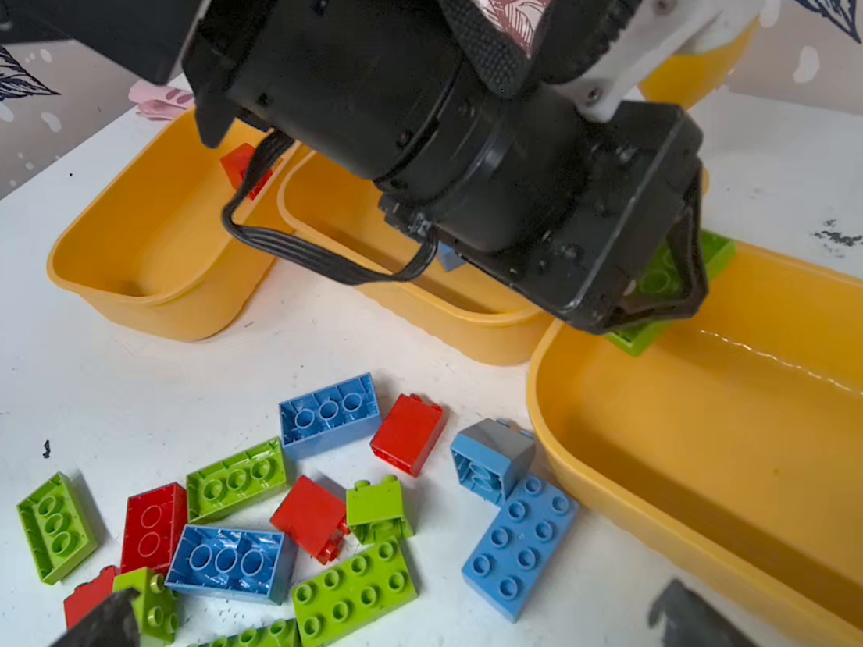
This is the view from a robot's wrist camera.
Is the small red lego at pixel (157,510) positioned to the left or right of the gripper in this frame? Answer in JSON. -> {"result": "left"}
Is the small green brick at pixel (58,533) positioned to the left or right of the gripper in this frame? Answer in JSON. -> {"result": "left"}
remaining TCP advance to the small red lego at pixel (157,510)? Give it in centimeters. Answer in JSON. -> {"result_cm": 18.0}
